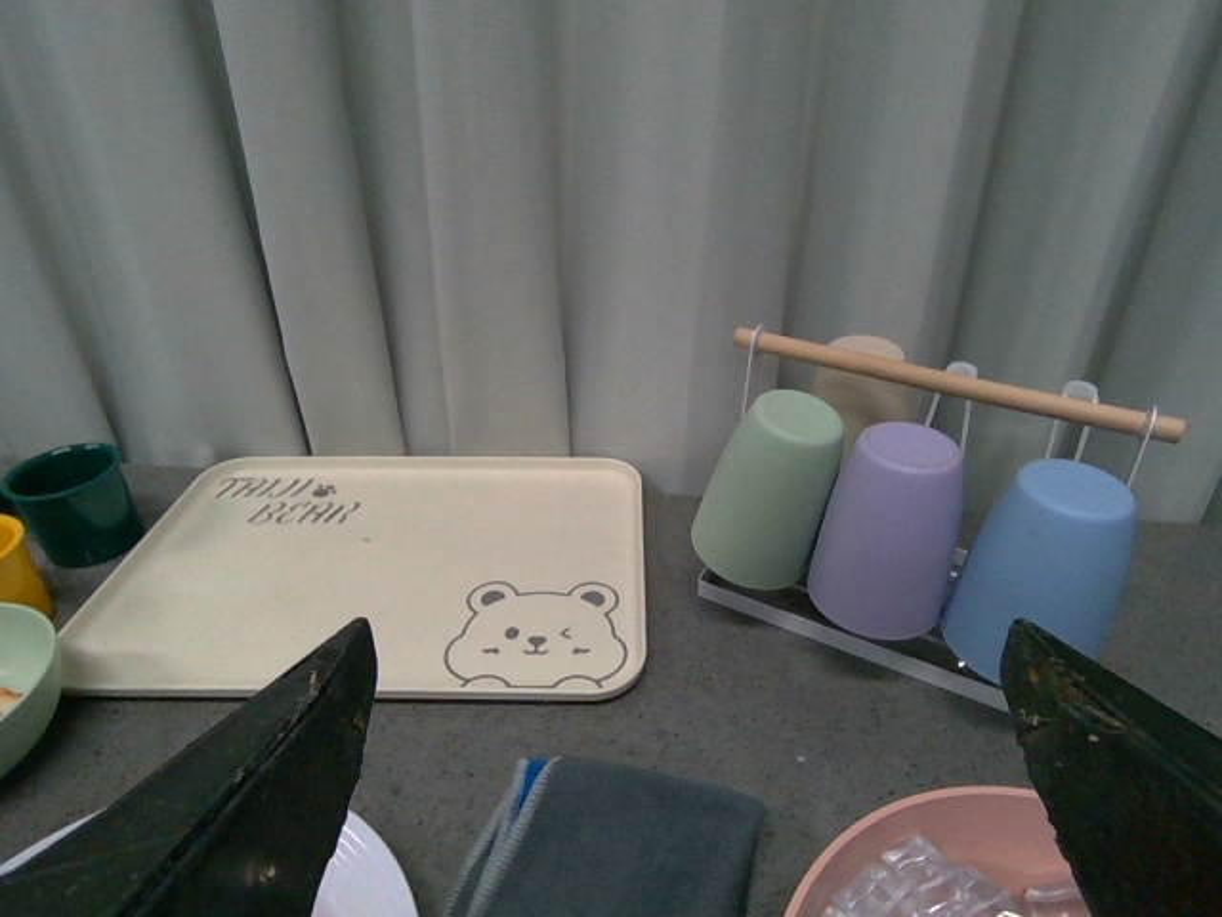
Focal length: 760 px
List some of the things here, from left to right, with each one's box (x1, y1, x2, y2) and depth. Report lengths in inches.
1. light green bowl: [0, 602, 61, 778], 17.6 in
2. dark green mug: [0, 443, 145, 567], 21.5 in
3. yellow mug: [0, 514, 53, 617], 19.6 in
4. cream bear tray: [61, 458, 645, 701], 21.8 in
5. dark gray cloth: [447, 758, 766, 917], 14.2 in
6. light green cup: [691, 390, 844, 590], 17.6 in
7. cup drying rack: [697, 327, 1186, 711], 18.6 in
8. purple cup: [808, 422, 964, 640], 16.1 in
9. blue cup: [941, 458, 1136, 684], 14.2 in

